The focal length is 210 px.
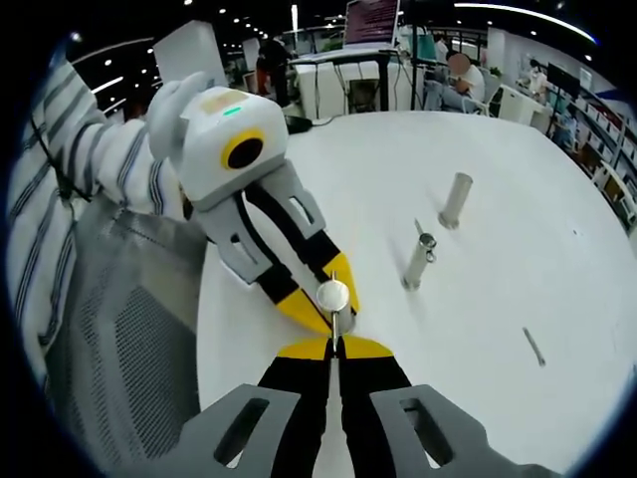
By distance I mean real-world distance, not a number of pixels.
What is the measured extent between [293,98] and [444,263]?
12.700 feet

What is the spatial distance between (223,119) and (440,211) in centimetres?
24.3

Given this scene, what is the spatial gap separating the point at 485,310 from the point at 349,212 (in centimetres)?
18.4

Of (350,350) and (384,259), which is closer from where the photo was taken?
(350,350)

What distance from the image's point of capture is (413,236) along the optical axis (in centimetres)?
21.5

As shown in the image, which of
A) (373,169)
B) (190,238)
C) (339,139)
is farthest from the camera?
(339,139)

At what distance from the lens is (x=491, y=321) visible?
144mm

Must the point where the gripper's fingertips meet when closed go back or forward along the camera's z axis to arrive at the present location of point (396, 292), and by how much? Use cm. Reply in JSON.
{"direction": "forward", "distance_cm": 5.4}

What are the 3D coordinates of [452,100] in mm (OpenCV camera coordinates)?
(1087, -1258, 1292)

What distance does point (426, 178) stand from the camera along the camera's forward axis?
0.894ft

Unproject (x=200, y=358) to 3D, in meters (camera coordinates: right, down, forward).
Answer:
(-0.124, 0.112, 0.155)

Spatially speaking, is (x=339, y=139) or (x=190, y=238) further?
(x=339, y=139)

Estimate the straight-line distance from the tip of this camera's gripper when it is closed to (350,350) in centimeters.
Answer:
3.8

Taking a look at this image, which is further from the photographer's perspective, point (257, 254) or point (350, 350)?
point (257, 254)

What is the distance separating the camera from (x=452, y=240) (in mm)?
205

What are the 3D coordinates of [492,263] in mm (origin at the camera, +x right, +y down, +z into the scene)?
(179, 22, 179)

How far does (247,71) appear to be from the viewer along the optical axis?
3314 millimetres

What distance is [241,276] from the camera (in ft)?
0.415

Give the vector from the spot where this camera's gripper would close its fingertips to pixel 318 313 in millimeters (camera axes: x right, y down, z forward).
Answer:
(-11, -14, 15)

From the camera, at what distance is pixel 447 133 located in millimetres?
368

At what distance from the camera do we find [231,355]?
158 mm

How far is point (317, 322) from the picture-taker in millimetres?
140

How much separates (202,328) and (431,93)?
2.172 meters

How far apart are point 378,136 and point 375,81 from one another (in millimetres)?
1845

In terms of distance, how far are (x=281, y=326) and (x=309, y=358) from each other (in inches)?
4.06

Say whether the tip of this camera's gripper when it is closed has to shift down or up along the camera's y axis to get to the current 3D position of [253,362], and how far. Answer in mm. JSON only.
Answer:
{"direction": "down", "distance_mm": 41}

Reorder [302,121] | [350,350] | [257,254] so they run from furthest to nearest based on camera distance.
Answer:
[302,121] → [257,254] → [350,350]
